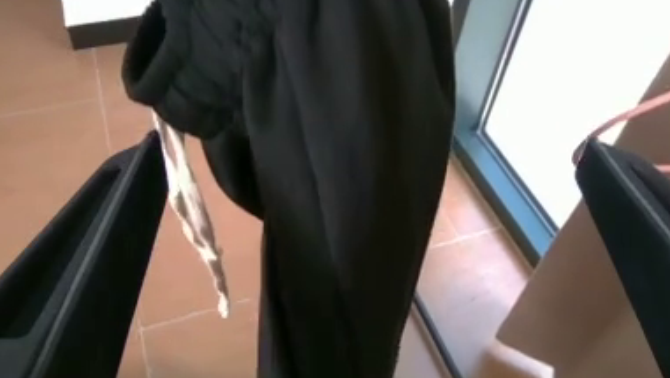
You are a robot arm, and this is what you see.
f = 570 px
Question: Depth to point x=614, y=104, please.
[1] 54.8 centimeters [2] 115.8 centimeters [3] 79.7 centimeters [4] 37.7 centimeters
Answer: [2]

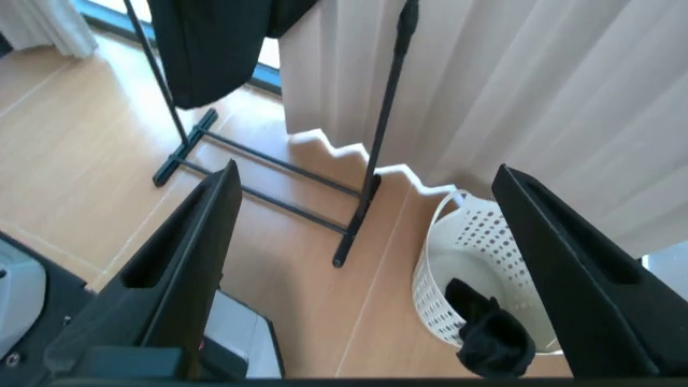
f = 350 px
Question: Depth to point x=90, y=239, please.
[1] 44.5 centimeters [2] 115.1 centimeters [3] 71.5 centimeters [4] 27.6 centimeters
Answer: [2]

